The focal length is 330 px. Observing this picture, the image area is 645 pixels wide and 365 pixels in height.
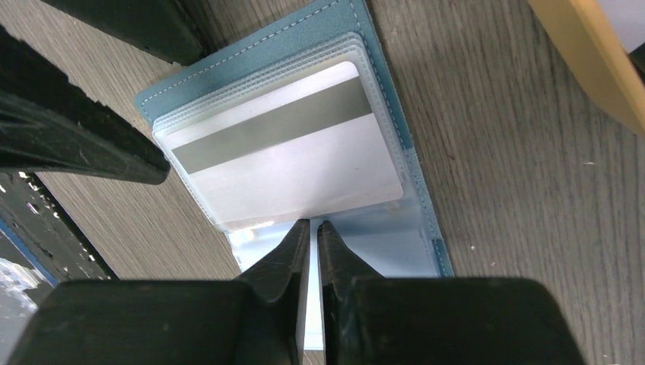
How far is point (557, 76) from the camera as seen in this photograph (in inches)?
3.94

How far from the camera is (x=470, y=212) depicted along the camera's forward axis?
0.130m

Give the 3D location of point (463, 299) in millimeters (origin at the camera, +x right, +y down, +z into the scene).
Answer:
(14, 11, 32)

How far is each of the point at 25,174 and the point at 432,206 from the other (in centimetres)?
23.6

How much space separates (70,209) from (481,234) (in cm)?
23.3

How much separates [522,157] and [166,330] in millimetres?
122

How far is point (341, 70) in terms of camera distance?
10.4cm

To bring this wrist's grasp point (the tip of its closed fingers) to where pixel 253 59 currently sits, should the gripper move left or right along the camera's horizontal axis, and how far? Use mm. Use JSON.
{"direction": "left", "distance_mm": 20}

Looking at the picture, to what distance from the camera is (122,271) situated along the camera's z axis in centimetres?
22.1

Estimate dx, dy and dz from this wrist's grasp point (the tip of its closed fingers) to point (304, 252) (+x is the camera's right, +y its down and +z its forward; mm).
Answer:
(-2, 6, -28)

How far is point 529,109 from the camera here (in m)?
0.107

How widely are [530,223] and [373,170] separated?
0.065 m

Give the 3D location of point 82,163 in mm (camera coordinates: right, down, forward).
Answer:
(-68, -7, 93)

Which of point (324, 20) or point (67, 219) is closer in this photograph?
point (324, 20)

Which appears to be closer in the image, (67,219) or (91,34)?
(91,34)

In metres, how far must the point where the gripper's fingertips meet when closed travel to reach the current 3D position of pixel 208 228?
0.063

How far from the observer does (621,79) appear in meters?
0.061

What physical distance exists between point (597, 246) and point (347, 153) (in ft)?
0.331

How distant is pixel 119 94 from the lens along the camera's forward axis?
15.0 centimetres

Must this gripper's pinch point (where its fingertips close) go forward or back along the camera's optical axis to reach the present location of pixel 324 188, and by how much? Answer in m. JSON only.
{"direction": "back", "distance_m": 0.020}

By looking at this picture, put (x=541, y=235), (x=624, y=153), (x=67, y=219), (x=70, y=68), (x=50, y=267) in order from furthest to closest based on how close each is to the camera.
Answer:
(x=50, y=267) → (x=67, y=219) → (x=70, y=68) → (x=541, y=235) → (x=624, y=153)

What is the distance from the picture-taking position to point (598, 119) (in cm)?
10.2

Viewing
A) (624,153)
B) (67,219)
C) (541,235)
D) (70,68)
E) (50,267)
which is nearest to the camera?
(624,153)

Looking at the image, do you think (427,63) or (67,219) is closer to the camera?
(427,63)

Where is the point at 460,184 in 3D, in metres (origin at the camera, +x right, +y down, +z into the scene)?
(0.054, -0.001, 0.126)

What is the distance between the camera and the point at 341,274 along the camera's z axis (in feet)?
0.271

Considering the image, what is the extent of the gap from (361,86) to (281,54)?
0.104 ft
